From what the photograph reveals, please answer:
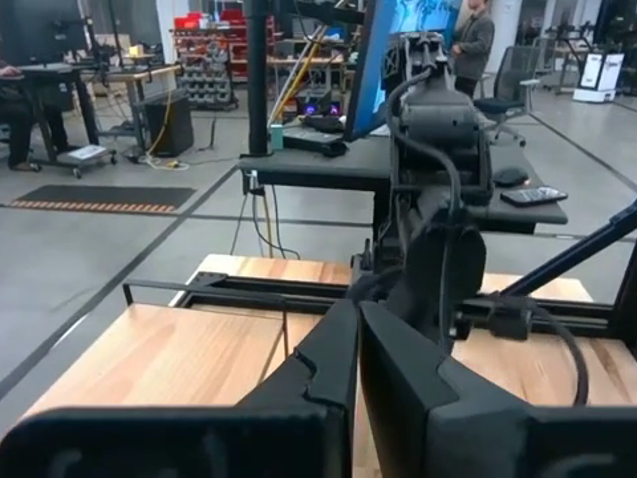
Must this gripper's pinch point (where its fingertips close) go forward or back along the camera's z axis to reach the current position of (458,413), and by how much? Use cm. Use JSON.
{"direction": "back", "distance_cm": 5.5}

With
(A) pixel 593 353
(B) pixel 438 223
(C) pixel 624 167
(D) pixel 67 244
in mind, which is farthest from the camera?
(C) pixel 624 167

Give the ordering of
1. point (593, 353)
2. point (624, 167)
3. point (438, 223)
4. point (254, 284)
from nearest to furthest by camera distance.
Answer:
1. point (438, 223)
2. point (593, 353)
3. point (254, 284)
4. point (624, 167)

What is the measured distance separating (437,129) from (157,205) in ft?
10.18

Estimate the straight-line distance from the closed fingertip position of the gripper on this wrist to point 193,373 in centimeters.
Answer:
36.0

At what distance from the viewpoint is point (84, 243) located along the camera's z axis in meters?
2.66

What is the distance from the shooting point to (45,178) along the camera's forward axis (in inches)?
146.99

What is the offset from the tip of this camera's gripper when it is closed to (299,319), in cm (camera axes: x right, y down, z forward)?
(-4.3, 11.6, 61.8)

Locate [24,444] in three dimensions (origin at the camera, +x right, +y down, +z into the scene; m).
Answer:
(-0.025, 0.017, 0.035)

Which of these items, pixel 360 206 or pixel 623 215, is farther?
pixel 360 206

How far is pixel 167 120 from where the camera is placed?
13.028 ft

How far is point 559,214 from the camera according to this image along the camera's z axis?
0.95 metres

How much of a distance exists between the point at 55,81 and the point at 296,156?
362.4 cm

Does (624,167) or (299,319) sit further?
(624,167)

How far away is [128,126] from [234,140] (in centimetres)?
105.5

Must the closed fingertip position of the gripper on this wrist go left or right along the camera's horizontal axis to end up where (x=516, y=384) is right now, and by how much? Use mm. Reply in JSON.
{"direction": "right", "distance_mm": 266}

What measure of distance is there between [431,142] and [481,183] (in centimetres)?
5.2

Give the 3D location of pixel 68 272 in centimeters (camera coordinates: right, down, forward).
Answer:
(-138.9, 18.8, 236.5)

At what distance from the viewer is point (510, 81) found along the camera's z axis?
395.0 centimetres

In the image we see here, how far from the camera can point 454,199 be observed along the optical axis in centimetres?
30.9

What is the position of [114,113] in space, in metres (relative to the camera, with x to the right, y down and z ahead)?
(-2.239, -1.377, 4.705)

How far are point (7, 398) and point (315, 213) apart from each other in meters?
2.01

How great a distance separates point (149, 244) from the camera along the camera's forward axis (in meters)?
2.63

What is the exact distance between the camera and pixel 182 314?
0.51 m

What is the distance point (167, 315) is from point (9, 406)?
150.7 cm

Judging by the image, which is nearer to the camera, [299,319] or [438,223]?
[438,223]

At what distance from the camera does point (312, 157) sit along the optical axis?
1.06 meters
